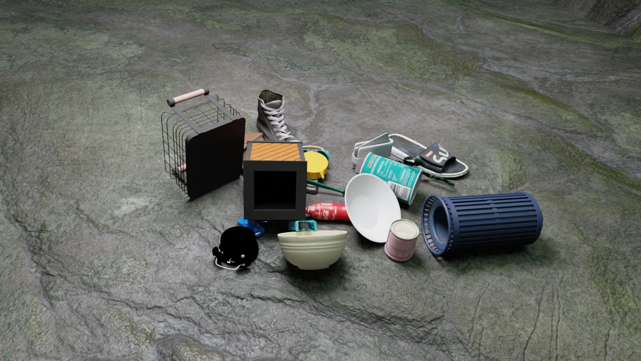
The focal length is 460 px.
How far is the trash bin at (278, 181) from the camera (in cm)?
110.1
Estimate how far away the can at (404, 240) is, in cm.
105.0
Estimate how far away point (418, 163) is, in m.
1.220
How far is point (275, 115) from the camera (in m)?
1.317
